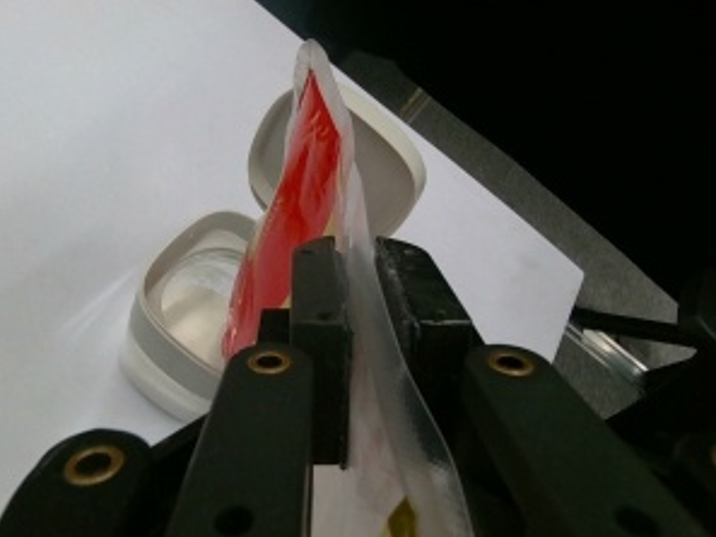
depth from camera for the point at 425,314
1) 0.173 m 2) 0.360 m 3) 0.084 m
3
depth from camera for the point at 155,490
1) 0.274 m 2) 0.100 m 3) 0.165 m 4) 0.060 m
4
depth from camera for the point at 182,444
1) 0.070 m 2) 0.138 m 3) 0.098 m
1
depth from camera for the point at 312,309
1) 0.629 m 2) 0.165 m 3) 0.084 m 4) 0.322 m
3
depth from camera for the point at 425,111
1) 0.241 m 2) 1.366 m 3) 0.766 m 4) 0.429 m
2
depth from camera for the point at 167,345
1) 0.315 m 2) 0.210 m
2
